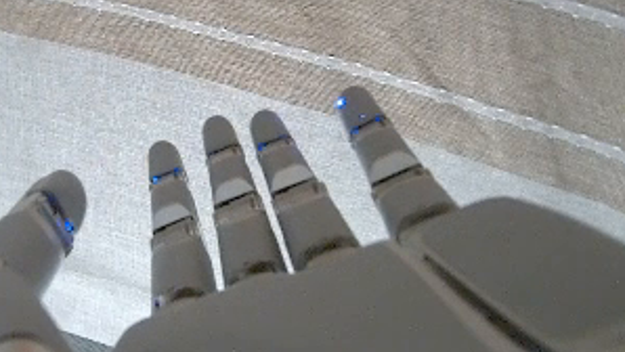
[request] Judge whether pixel (521, 26) lies more than 1400mm away from the camera. Return JSON.
[reply] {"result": false}
[request] Pixel (19, 114) closer than pixel (611, 185)? Return JSON.
[reply] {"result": true}
[request] What is the distance between the camera and pixel (414, 49) in millimeters? Return JSON.
[reply] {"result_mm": 547}
[request] Depth reading at pixel (605, 59) in millimeters? Return JSON.
[reply] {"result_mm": 569}
[request] Range to pixel (414, 80) in millimeters? Return JSON.
[reply] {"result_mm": 561}
[request] Pixel (53, 135) is how far from the camera in millimeters? Return JSON.
[reply] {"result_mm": 560}
[request] Please determine how far apart pixel (19, 114) and pixel (414, 80) are. Use millimeters. Return JSON.
[reply] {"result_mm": 488}
[request] Say how far pixel (53, 135) is from pixel (521, 26). Use millimeters. Return JSON.
[reply] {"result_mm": 544}
